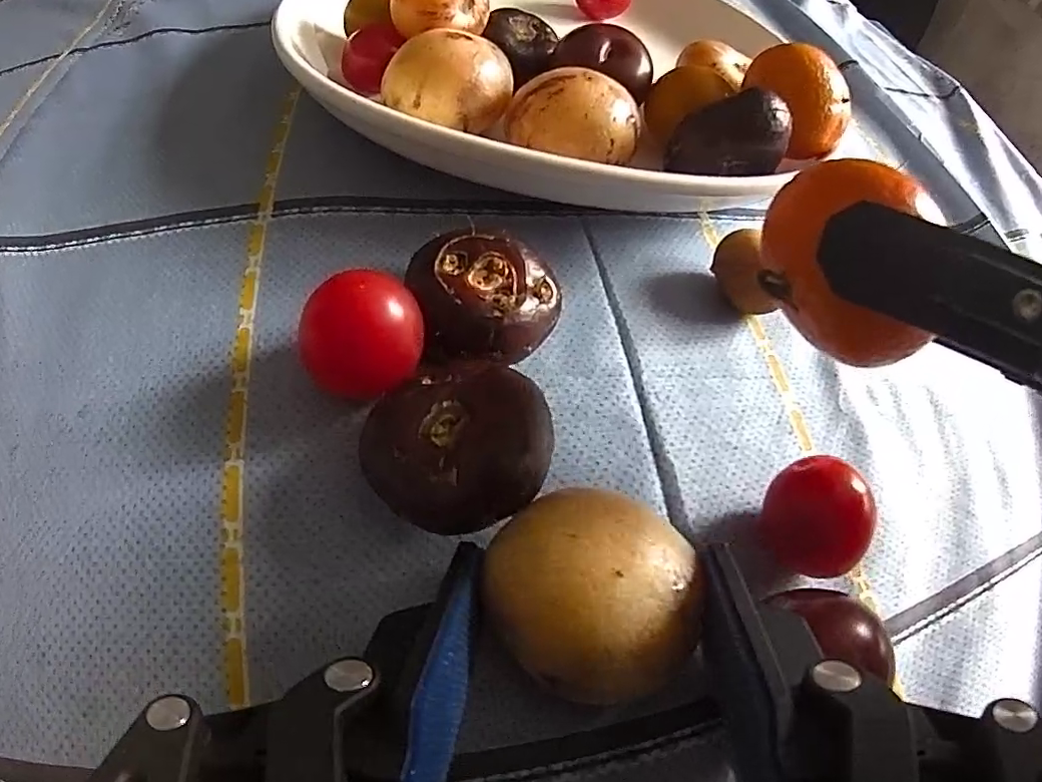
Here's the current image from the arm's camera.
**If the red tomato located at (362,333) were pushed toward the right edge of the photo, would it get horizontally farther from the tan round fruit located at (590,587)?**
No

**If the red tomato located at (362,333) were slid straight toward the tan round fruit located at (590,587), would it move left or right across the image?**
Right

**Scanning upward from the bottom edge of the image, which of the red tomato located at (362,333) or the tan round fruit located at (590,587) do you hit last?**
The red tomato

